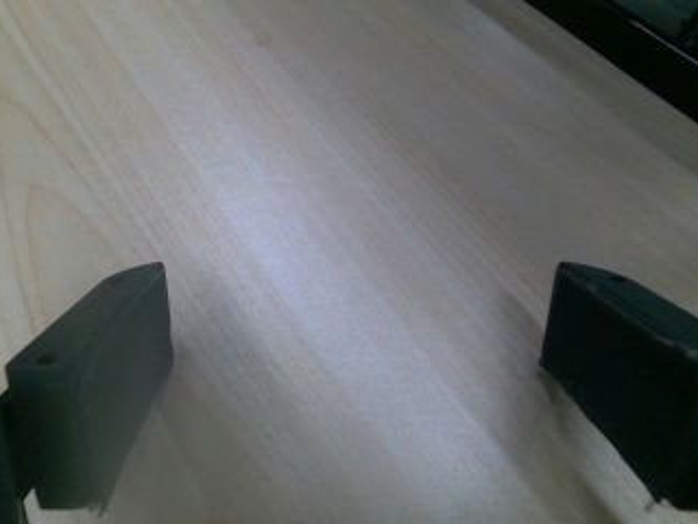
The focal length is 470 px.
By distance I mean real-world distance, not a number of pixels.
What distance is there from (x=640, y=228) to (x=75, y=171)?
147 millimetres

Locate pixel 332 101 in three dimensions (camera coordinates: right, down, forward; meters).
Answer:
(-0.005, -0.047, 0.139)

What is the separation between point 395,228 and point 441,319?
0.026 m

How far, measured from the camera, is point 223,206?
12.0 centimetres

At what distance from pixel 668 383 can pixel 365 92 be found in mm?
107

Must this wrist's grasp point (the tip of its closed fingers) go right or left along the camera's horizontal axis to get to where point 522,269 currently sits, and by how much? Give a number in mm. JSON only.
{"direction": "right", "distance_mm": 40}

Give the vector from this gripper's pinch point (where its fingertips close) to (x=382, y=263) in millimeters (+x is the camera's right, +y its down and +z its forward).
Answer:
(7, -8, 2)

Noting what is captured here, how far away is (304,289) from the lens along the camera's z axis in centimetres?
11.0

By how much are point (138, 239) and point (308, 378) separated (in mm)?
55

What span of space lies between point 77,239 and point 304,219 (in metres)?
0.057

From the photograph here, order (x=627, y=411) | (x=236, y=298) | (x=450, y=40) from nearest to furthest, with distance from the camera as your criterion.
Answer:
(x=627, y=411)
(x=236, y=298)
(x=450, y=40)

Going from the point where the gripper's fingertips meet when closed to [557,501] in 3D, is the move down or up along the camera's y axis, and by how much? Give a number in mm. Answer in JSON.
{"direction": "down", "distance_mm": 37}

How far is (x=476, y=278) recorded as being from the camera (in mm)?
113

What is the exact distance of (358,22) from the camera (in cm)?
15.7

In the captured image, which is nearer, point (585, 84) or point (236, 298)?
point (236, 298)

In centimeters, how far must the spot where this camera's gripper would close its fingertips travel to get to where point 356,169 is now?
3.6

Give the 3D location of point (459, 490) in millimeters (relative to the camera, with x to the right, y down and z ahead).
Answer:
(21, 43, 91)

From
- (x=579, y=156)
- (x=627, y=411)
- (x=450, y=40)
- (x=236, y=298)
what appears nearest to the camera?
(x=627, y=411)

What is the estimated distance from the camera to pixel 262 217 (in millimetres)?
119

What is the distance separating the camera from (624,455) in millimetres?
75

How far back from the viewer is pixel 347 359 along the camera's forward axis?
0.102 metres

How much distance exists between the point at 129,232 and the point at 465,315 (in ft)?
0.275

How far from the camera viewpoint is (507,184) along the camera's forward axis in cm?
12.7

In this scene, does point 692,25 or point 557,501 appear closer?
point 557,501

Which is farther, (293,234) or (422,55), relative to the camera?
(422,55)

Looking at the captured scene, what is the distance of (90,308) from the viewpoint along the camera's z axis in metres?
0.070

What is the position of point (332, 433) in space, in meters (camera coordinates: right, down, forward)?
(-0.003, 0.034, 0.095)
